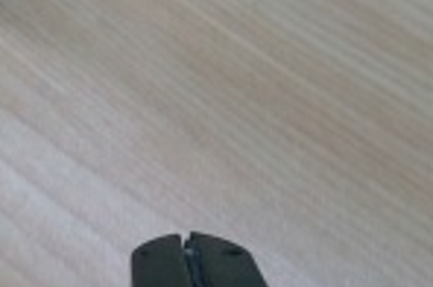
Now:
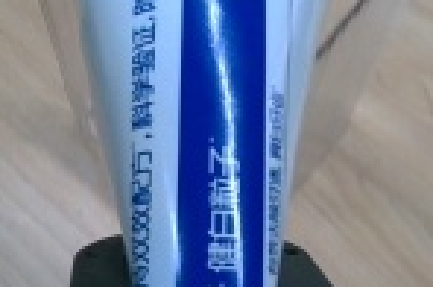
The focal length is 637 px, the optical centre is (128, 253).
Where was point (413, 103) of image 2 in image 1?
out of view
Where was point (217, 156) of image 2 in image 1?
moved
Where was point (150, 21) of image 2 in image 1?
out of view
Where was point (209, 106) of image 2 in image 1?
moved
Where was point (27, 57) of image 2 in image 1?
out of view
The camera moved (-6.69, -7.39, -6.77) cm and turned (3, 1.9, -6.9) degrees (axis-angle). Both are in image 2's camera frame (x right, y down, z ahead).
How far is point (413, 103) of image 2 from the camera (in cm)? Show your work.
Same point in image 1: out of view, so can't triangulate
Depth by eye ≈ 28.4 cm
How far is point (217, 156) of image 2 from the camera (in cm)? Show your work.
Same point in image 1: it moved, so can't triangulate
Depth by eye ≈ 8.3 cm
